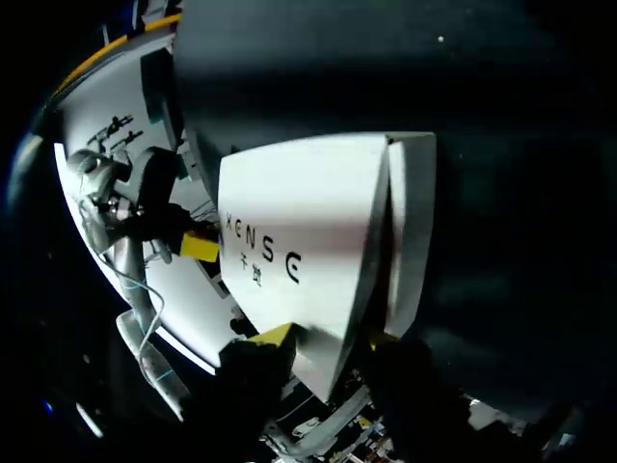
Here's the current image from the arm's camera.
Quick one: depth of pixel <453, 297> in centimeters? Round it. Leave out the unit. 11
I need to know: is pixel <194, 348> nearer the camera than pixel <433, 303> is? no
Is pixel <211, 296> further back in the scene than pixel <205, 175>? yes
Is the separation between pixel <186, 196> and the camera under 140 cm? no
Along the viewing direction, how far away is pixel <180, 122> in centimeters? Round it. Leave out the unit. 77
